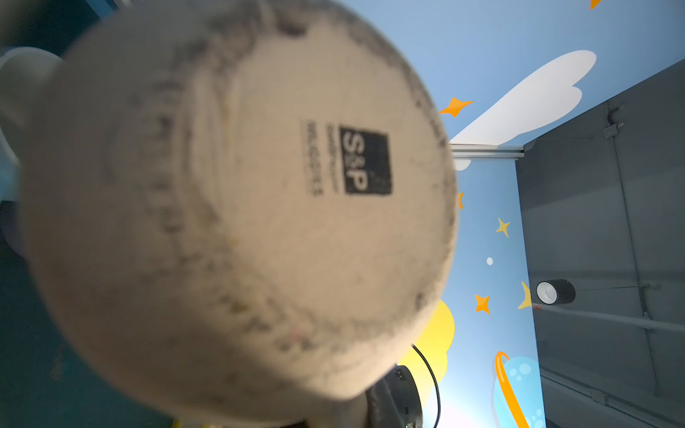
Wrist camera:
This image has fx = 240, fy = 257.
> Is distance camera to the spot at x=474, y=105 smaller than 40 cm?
Nope.
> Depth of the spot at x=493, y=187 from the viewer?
Approx. 79.1 cm.
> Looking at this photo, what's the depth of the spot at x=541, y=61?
Approx. 43.8 cm.
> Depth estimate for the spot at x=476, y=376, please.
Approx. 71.7 cm.
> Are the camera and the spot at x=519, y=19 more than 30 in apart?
Nope.
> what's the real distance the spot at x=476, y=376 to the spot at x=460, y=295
Approx. 22.3 cm.
